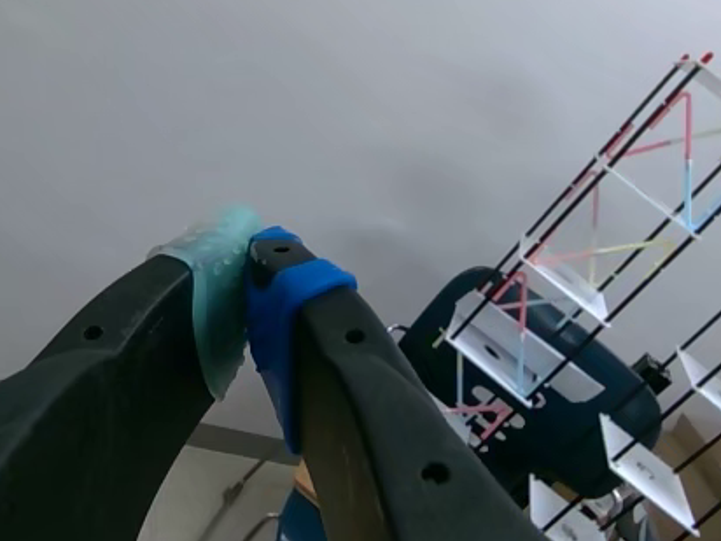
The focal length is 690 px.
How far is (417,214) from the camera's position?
1.282 m

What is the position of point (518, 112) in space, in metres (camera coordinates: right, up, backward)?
(0.271, 0.272, -1.188)

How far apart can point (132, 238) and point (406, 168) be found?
0.503 meters

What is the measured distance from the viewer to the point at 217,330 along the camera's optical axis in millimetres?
112

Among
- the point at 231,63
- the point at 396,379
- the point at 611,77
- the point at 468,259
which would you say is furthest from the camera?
the point at 468,259

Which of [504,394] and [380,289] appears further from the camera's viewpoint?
[380,289]

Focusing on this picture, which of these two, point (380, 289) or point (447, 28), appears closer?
point (447, 28)

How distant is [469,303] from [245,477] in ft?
2.775

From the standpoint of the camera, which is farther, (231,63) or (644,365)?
(644,365)

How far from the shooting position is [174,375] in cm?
9.9

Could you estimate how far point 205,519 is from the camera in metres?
1.494

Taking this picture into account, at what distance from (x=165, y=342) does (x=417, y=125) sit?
3.627ft

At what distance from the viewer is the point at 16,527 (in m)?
0.065

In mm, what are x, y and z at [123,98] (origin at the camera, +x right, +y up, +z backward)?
(-365, 264, -1020)

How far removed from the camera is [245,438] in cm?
158.4

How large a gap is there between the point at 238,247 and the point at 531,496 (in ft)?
3.497

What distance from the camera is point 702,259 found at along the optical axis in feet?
4.704

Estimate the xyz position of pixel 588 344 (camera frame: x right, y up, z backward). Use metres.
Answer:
(0.336, -0.108, -1.044)

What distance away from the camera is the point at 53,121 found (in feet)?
3.334

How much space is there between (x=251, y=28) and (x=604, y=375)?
0.740 meters

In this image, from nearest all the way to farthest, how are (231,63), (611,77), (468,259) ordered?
(231,63) < (611,77) < (468,259)

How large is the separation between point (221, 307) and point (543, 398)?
3.495 feet

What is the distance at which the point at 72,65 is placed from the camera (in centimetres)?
96.9
